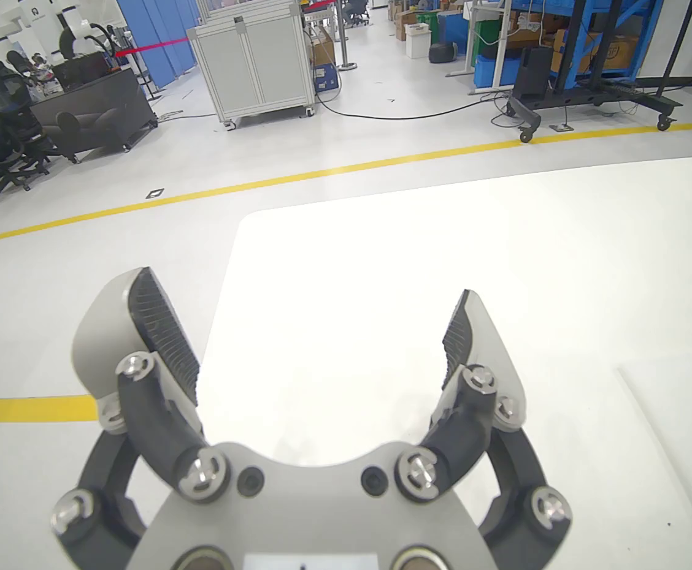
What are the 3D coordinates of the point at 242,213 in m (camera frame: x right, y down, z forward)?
(-0.638, -0.440, 1.744)

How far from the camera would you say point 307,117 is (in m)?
2.744

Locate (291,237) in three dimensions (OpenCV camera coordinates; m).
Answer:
(-0.078, -0.069, 0.418)

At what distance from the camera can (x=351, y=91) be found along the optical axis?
3.224 metres

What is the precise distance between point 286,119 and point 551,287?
3.083 meters

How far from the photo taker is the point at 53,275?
60.86 inches

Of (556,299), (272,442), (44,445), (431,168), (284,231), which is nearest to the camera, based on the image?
(272,442)

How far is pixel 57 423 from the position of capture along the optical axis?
37.29 inches

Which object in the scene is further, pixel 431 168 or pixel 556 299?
pixel 431 168

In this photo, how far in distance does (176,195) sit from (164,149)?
1.182 meters

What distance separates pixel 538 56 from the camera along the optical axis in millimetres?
1817

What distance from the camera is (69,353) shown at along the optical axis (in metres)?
1.161

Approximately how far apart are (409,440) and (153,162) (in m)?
3.203

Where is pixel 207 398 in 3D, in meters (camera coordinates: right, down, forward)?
(-0.131, 0.108, 0.266)

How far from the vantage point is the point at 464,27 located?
3524mm

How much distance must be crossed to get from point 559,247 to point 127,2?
7.255 m

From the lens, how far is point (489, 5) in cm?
263.8

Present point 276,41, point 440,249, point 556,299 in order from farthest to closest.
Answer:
1. point 276,41
2. point 440,249
3. point 556,299

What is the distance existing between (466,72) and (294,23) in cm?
194.2

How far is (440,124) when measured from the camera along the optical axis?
7.486 ft

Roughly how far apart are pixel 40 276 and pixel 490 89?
376.6 cm

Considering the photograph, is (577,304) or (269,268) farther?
(269,268)

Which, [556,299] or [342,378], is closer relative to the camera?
[342,378]
